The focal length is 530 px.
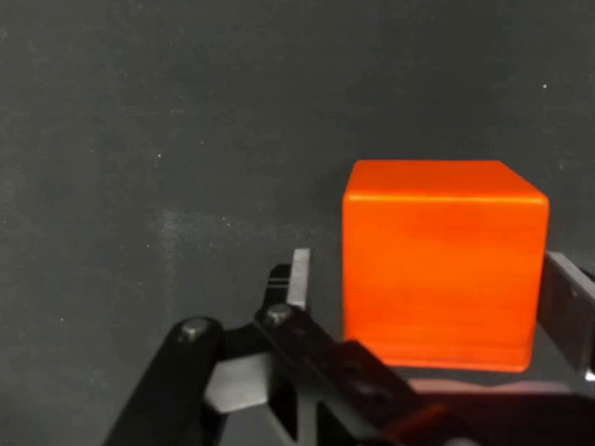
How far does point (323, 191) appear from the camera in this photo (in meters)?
0.198

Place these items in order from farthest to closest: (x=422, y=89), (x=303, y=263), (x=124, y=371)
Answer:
1. (x=124, y=371)
2. (x=422, y=89)
3. (x=303, y=263)

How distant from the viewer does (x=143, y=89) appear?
196 millimetres

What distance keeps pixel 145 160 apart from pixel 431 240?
121 mm

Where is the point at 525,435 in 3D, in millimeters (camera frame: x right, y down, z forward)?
(36, 33, 80)

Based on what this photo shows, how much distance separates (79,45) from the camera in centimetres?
19.5

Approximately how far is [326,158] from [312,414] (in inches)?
4.53

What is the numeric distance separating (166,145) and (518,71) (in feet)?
0.425

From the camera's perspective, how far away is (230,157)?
20.0 centimetres

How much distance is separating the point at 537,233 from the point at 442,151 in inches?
2.45

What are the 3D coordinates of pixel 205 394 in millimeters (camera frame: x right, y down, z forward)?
(-18, 34, 107)

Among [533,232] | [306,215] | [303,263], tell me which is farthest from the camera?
[306,215]

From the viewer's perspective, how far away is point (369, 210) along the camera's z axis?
135mm

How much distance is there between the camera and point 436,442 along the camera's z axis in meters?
0.072

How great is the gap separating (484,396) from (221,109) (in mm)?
140

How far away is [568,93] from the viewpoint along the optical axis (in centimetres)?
17.0

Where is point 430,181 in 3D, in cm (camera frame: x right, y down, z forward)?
(3.8, -1.2, 14.7)

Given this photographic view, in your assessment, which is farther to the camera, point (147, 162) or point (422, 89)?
point (147, 162)

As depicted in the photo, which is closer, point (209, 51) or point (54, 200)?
point (209, 51)

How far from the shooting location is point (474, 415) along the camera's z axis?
0.085 metres

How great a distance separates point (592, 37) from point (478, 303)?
9.8 cm

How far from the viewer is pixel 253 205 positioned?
20.5 centimetres
